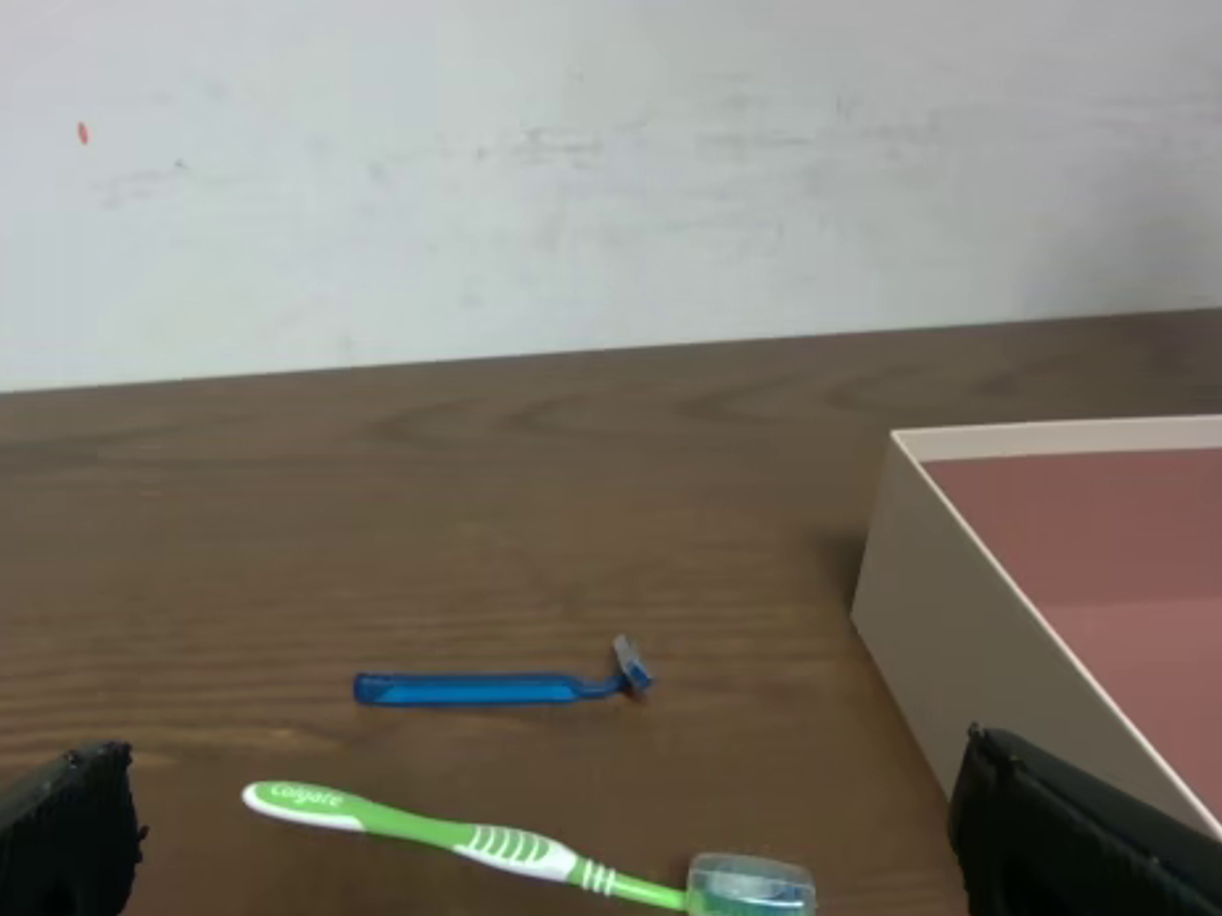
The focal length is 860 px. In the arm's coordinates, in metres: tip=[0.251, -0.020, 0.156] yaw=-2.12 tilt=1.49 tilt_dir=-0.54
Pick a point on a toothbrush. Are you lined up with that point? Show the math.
Toothbrush: pixel (745, 898)
Going straight down, the gripper lands: below the picture
Offset right in the picture: about 0.063 m
Offset up in the picture: about 0.087 m
Picture right, in the arm's axes = (cos(yaw), sin(yaw)) = (cos(-2.12), sin(-2.12)) = (-0.522, -0.853)
Picture up, in the arm's axes = (-sin(yaw), cos(yaw)) = (0.853, -0.522)
Move = offset right * picture right + offset up * picture up = 0.063 * (-0.522, -0.853) + 0.087 * (0.853, -0.522) = (0.041, -0.099) m
Target = tip + move = (0.251, -0.020) + (0.041, -0.099) = (0.292, -0.119) m
Distance to move = sqrt(0.041^2 + (-0.099)^2) = 0.107 m
Lined up (within 0.02 m)? 0.107 >= 0.02, so no
